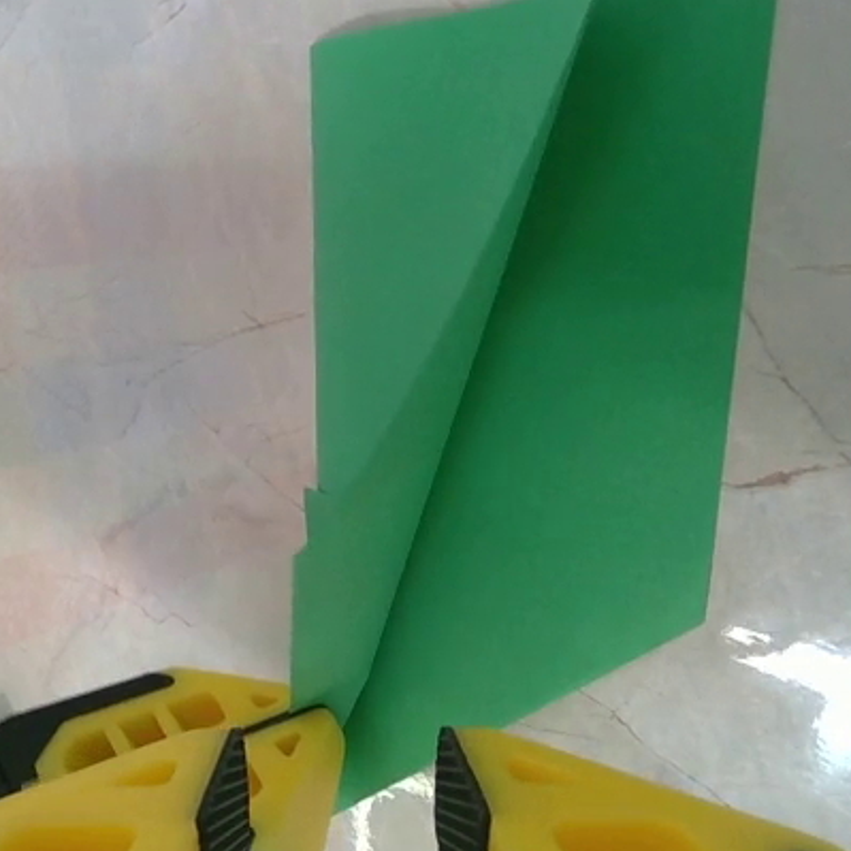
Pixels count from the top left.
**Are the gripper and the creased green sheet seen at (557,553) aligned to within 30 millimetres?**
no

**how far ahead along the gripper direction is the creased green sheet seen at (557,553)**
~65 millimetres

